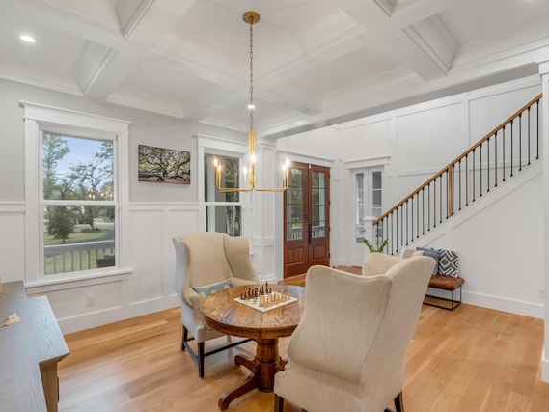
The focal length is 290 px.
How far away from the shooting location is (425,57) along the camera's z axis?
2.36 m

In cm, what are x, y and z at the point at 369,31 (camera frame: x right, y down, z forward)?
(66, -122, 204)

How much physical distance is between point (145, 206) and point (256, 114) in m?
2.01

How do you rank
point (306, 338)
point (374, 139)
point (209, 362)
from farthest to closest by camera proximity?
point (374, 139) → point (209, 362) → point (306, 338)

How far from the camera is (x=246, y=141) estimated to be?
4920 mm

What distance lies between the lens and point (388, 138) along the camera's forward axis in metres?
5.78

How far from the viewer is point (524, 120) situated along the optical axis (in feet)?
13.8

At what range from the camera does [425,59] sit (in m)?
2.39

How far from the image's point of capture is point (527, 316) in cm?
361

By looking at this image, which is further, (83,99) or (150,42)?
(83,99)

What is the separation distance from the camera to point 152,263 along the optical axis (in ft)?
12.6

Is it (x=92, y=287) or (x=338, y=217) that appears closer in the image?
(x=92, y=287)

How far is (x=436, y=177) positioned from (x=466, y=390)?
10.5 feet

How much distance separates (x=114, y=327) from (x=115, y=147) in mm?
2144

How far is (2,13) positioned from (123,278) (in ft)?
8.87

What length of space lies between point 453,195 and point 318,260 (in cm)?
280

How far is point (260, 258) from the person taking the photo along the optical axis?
4.85 metres

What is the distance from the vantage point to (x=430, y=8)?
5.86 feet

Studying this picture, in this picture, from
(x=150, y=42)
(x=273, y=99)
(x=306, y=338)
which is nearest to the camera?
(x=306, y=338)

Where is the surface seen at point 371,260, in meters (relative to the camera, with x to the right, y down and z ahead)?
(0.67, 0.37, 2.01)

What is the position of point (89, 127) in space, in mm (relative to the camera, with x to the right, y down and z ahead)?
(-2115, -893, 3342)

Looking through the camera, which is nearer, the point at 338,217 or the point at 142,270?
the point at 142,270

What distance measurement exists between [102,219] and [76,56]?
1.78 m
